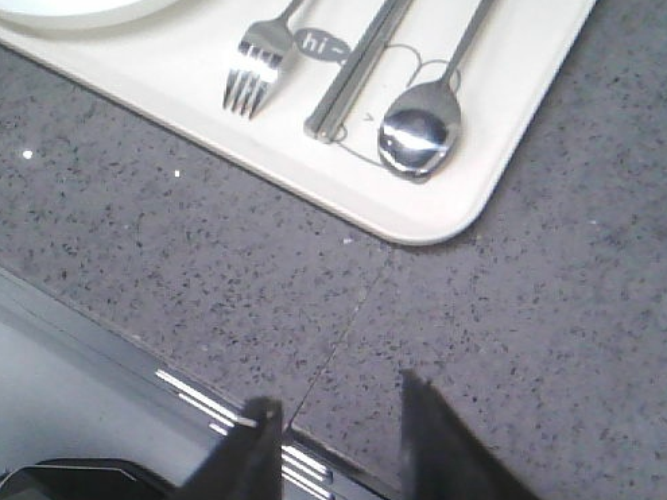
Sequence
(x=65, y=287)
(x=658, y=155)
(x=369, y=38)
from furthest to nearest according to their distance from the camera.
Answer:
(x=369, y=38) > (x=658, y=155) > (x=65, y=287)

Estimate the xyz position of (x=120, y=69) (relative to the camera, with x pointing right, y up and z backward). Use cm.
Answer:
(-10.9, 9.2, -34.2)

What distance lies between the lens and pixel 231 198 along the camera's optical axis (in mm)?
312

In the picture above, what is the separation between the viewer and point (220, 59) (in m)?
0.345

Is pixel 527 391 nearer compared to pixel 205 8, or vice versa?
pixel 527 391

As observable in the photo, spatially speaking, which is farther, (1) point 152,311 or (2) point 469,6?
(2) point 469,6

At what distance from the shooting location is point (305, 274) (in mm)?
296

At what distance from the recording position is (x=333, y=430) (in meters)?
0.267

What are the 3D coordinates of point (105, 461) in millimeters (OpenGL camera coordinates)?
(-347, -323, -1012)

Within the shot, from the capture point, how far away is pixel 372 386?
27.4 centimetres

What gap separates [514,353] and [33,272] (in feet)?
0.699

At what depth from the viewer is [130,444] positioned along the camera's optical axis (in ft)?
3.446

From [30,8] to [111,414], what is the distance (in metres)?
0.836

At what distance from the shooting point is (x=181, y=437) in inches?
41.46

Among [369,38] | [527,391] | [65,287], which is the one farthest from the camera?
[369,38]

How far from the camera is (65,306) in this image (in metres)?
0.294

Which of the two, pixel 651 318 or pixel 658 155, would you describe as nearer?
pixel 651 318

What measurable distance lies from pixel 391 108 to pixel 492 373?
134mm

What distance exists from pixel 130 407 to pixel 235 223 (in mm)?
858

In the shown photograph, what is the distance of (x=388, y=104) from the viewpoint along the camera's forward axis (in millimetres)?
333

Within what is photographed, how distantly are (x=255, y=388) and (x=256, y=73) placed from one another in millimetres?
155

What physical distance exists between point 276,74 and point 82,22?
104 mm

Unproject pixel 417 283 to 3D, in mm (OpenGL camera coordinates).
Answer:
(37, -15, -293)
